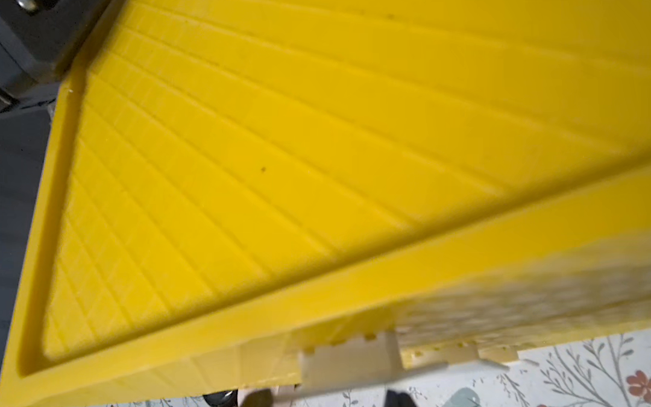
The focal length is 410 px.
depth at the spot at (205, 274) (inches):
3
depth at the spot at (314, 158) (inches):
3
depth at the spot at (349, 40) (inches):
3
depth at the spot at (258, 168) (inches):
3
depth at the spot at (166, 167) (inches):
4
depth at the spot at (422, 23) (inches):
3
the spot at (142, 112) distance to camera (inches):
5
